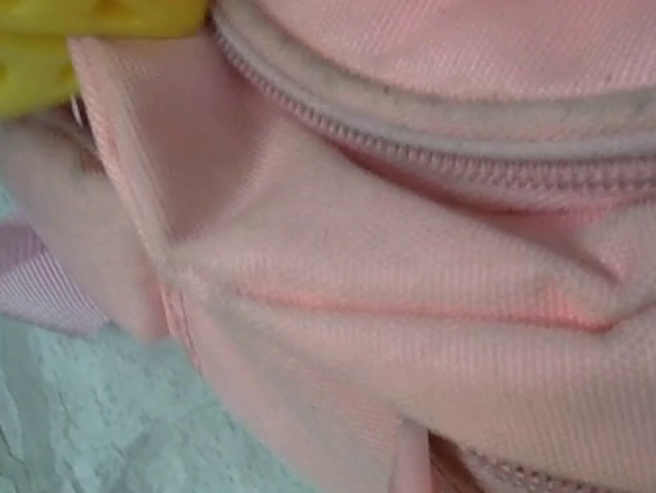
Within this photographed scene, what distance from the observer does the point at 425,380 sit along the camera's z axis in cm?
7.8

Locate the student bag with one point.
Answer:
(629,232)

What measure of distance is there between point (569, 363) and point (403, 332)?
0.02m

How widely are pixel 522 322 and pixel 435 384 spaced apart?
0.01 m

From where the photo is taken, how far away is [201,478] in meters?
0.20

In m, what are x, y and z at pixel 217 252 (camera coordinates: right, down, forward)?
(-0.012, 0.001, 0.089)

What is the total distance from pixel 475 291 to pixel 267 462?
0.422 ft

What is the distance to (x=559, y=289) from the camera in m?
0.07

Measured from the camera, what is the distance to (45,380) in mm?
224

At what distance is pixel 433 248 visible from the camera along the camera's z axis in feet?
0.25

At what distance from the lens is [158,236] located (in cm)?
9.1

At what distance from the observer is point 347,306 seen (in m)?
0.08

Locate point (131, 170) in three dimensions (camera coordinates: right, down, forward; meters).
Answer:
(-0.022, -0.008, 0.091)

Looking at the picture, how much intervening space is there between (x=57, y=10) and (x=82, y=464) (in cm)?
15.1

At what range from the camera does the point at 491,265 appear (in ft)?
0.24
